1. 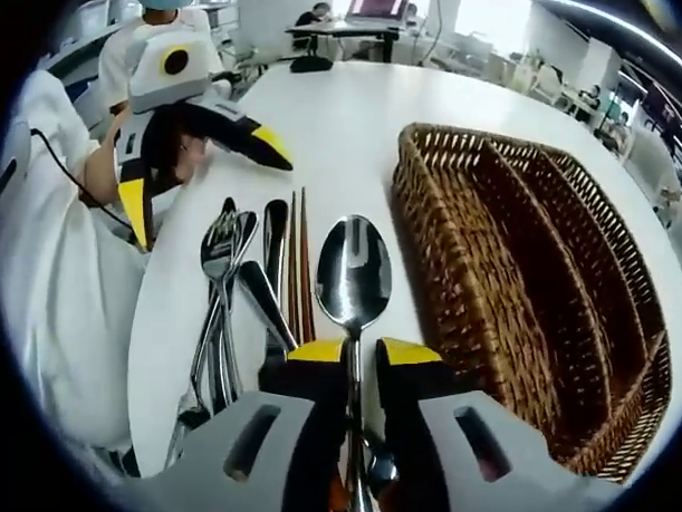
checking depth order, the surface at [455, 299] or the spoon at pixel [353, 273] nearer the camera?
The surface at [455, 299]

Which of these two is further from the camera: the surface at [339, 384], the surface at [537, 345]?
The surface at [537, 345]

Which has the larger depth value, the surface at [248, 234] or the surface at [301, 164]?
The surface at [301, 164]

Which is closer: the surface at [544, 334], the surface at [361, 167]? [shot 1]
The surface at [544, 334]

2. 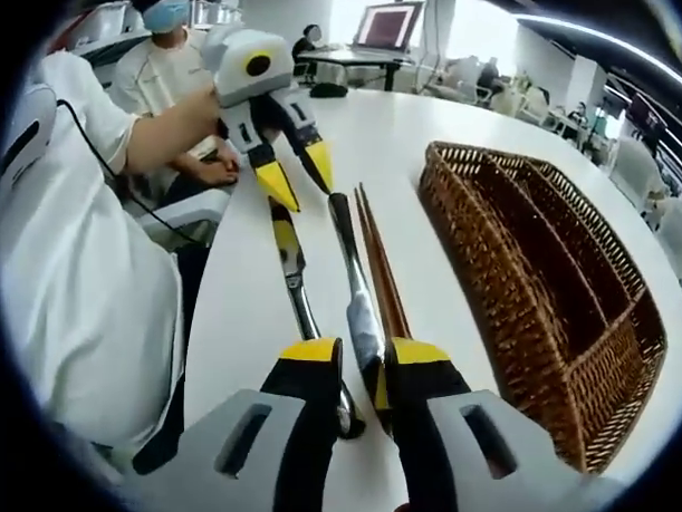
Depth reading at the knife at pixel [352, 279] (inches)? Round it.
7 in

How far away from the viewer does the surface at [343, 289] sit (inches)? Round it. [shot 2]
7 in

